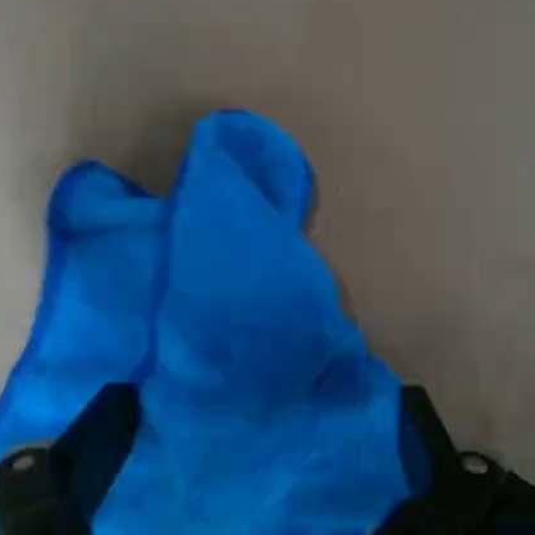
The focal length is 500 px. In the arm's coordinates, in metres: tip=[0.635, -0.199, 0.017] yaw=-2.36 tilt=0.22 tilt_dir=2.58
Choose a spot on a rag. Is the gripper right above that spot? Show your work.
Rag: at (229, 343)
Spot straight below the gripper: (267, 395)
Error right in the picture ≈ -0.010 m
Error up in the picture ≈ 0.023 m
Picture right, in the arm's axes = (cos(yaw), sin(yaw)) = (cos(-2.36), sin(-2.36)) = (-0.710, -0.704)
Picture up, in the arm's axes = (-sin(yaw), cos(yaw)) = (0.704, -0.710)
Move = error right × picture right + error up × picture up = -0.010 × (-0.710, -0.704) + 0.023 × (0.704, -0.710) = (0.023, -0.009) m
New position = tip + move = (0.635, -0.199) + (0.023, -0.009) = (0.658, -0.208) m
Length of the move = √(0.023² + (-0.009)²) = 0.025 m
Lined up (within 0.02 m)? 0.025 ≥ 0.02, so no
